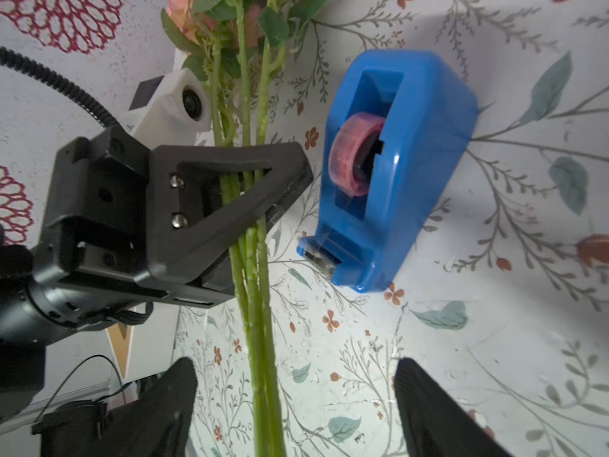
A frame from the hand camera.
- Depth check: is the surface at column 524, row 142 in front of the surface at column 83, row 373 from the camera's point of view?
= Yep
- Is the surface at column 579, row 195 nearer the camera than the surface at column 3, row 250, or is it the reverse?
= surface at column 579, row 195
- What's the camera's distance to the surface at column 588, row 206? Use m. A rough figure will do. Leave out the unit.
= 0.11
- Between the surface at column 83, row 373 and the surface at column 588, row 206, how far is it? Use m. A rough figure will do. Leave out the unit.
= 0.90
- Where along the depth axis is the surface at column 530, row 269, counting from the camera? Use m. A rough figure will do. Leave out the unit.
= 0.12
